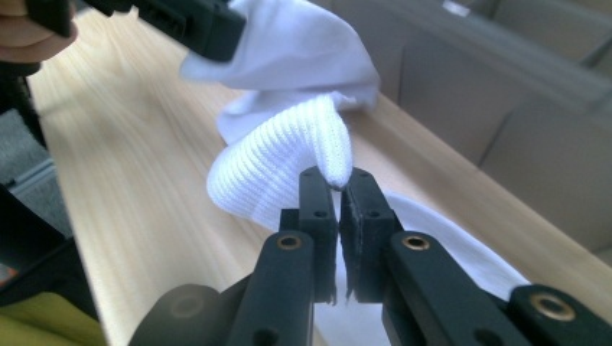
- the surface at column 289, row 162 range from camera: 12 centimetres
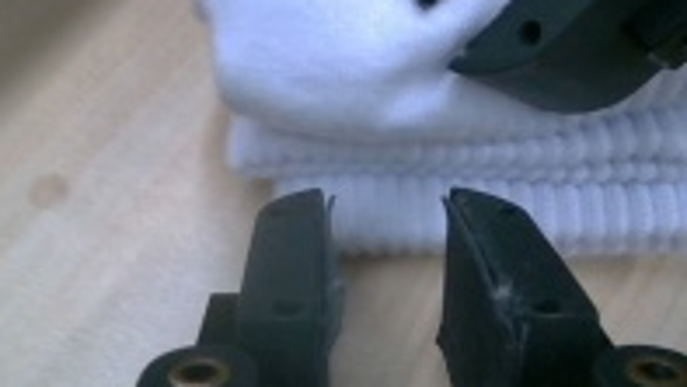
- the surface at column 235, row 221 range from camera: 13 centimetres
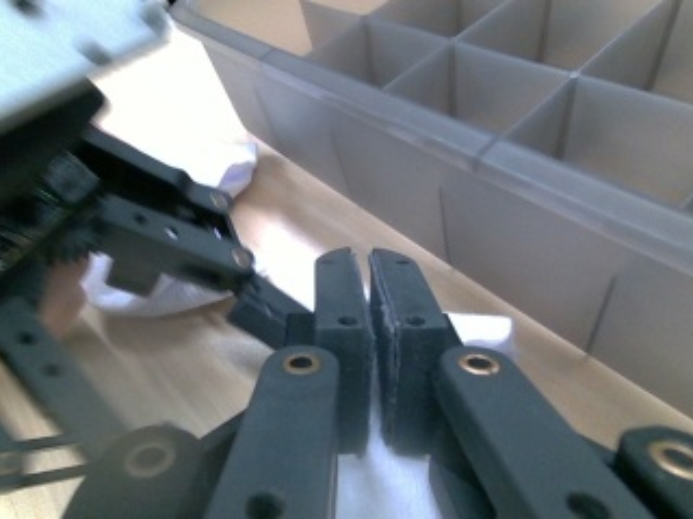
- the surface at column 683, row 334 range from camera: 12 centimetres
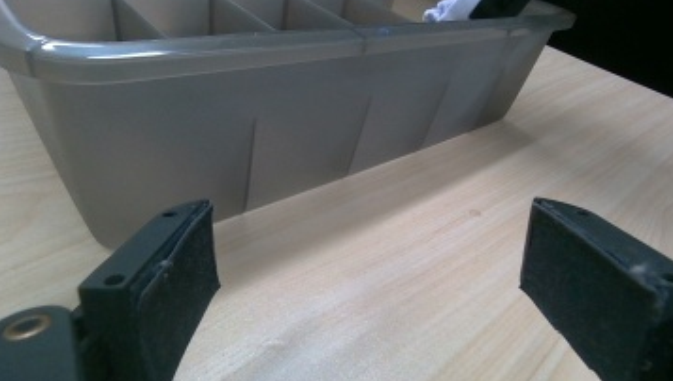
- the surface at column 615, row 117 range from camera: 37 centimetres
